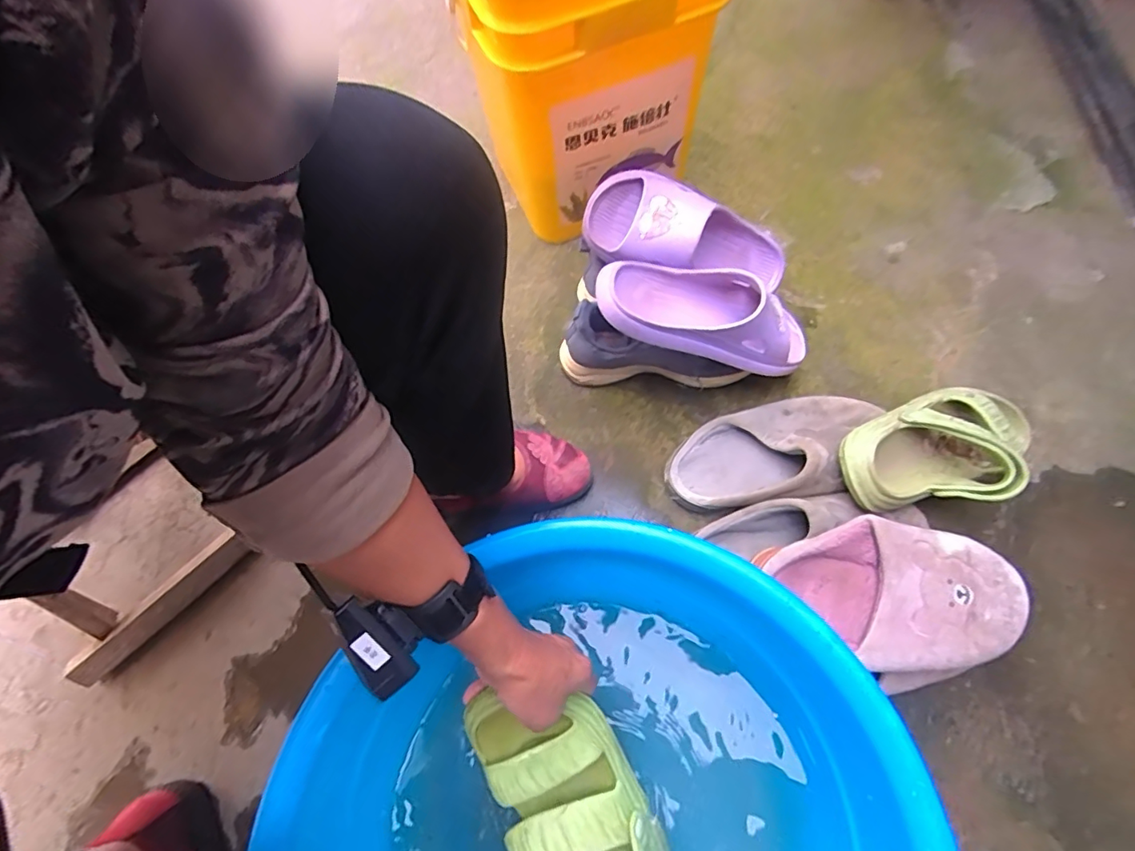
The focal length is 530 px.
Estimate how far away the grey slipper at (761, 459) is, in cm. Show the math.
Edges: (680, 446), (881, 414)
Real size across the view ≈ 22.8 cm
Apparent size = √((881 - 680)² + (446 - 414)²) = 204 px
Depth = focal length × real size / apparent size = 530 × 22.8 / 204 = 59.2 cm
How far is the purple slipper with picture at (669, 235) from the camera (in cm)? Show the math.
Edges: (581, 277), (785, 267)
Real size across the view ≈ 23.2 cm
Apparent size = √((785 - 581)² + (277 - 267)²) = 204 px
Depth = focal length × real size / apparent size = 530 × 23.2 / 204 = 60.3 cm
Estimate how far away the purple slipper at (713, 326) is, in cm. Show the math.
Edges: (596, 279), (805, 343)
Real size across the view ≈ 23.6 cm
Apparent size = √((805 - 596)² + (343 - 279)²) = 219 px
Depth = focal length × real size / apparent size = 530 × 23.6 / 219 = 57.1 cm
